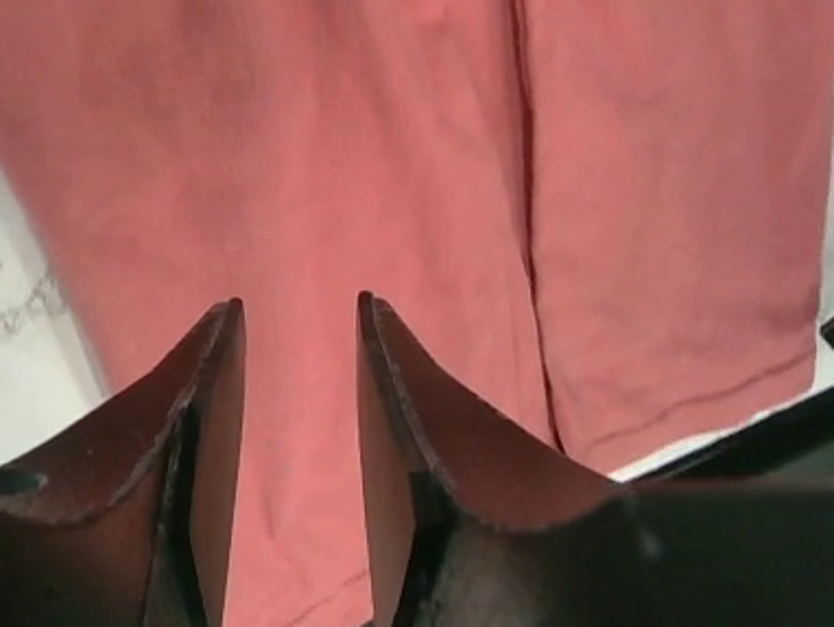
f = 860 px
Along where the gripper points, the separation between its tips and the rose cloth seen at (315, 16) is 8 centimetres.
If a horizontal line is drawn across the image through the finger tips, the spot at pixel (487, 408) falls below it.
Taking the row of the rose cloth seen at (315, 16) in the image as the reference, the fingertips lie below it.
